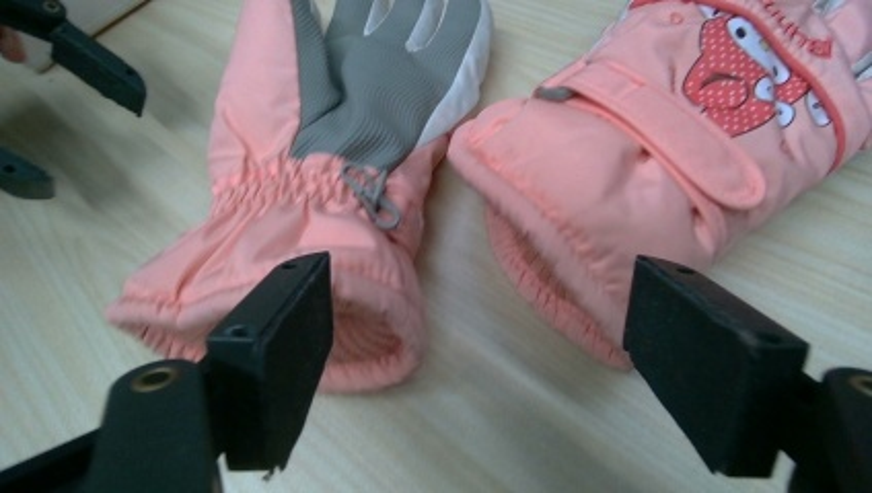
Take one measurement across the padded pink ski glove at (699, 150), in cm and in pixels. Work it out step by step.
Real size ≈ 7.7 cm
Edges: (599, 44), (764, 219)
Size in the image = √((764 − 599)² + (219 − 44)²) = 241 px
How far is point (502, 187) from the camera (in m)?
0.126
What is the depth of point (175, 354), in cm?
13.3
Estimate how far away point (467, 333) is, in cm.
15.5
